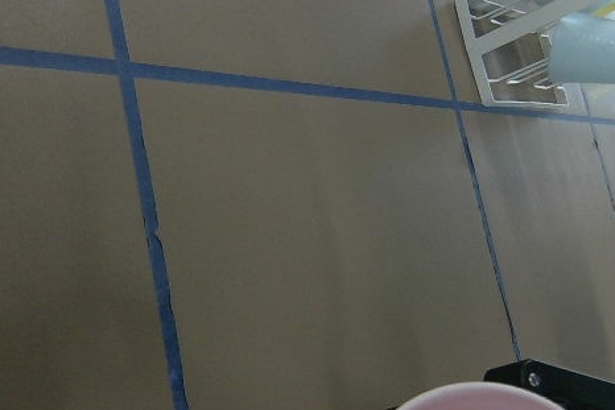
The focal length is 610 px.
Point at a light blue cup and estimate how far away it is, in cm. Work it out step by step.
Location: (593, 49)
Edge pixels: (597, 82), (599, 17)
Size in pixels = √((599 − 597)² + (82 − 17)²) = 65 px
Actual size ≈ 6.8 cm
Depth = focal length × actual size / size in pixels = 610 × 6.8 / 65 = 63.8 cm
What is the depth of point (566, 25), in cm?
62.8
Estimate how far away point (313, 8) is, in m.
0.518
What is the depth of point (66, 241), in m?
0.322
